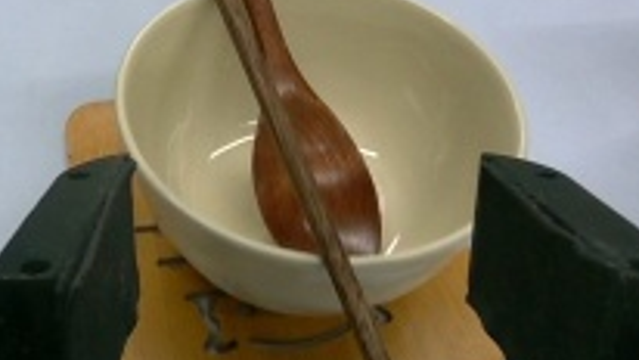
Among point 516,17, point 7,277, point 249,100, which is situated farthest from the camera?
point 516,17

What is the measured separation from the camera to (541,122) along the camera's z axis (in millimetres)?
311

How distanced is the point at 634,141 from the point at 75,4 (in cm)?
26.8

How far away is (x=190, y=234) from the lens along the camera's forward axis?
0.172m

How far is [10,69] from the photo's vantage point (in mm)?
284

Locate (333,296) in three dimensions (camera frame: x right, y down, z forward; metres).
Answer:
(0.003, 0.030, 0.179)

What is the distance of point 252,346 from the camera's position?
21.6 cm

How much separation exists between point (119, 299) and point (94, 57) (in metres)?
0.234

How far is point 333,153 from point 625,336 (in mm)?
151

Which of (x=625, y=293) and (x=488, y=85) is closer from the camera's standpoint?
(x=625, y=293)

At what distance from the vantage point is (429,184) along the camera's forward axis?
23.9cm

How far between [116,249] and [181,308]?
13.9 centimetres

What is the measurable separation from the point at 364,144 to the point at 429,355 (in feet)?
0.264

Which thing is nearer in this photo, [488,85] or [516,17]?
[488,85]

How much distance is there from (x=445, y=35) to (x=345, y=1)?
0.038 m

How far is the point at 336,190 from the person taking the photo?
0.706 feet

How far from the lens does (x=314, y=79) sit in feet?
0.840

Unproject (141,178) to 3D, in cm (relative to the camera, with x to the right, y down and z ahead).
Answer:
(-4.8, 0.0, 17.7)

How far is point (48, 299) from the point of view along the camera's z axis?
0.068 m

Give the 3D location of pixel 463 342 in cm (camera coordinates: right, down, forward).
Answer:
(4.6, 5.3, 22.9)

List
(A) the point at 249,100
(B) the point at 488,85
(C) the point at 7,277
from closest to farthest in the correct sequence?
1. (C) the point at 7,277
2. (B) the point at 488,85
3. (A) the point at 249,100

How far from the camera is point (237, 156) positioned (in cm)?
24.9
